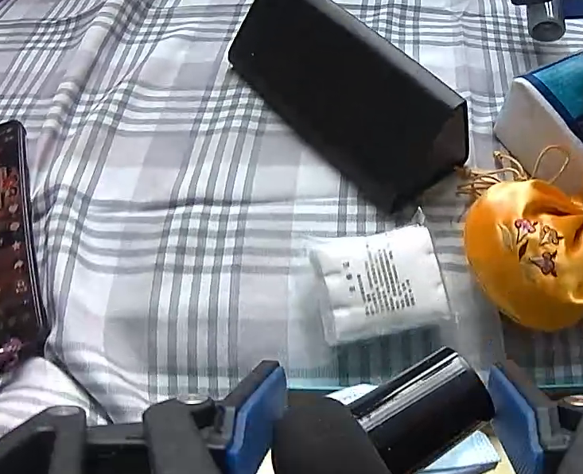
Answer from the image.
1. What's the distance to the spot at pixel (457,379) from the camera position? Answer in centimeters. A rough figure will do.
About 15 cm from the camera.
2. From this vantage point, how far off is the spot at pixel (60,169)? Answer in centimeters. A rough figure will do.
Depth: 35 cm.
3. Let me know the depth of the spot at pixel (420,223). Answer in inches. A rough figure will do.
It's 13 in away.
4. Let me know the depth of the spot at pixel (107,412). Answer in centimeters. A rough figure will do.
Close to 28 cm.
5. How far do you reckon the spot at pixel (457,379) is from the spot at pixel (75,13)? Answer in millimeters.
The distance is about 452 mm.
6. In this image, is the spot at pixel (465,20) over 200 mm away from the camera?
yes
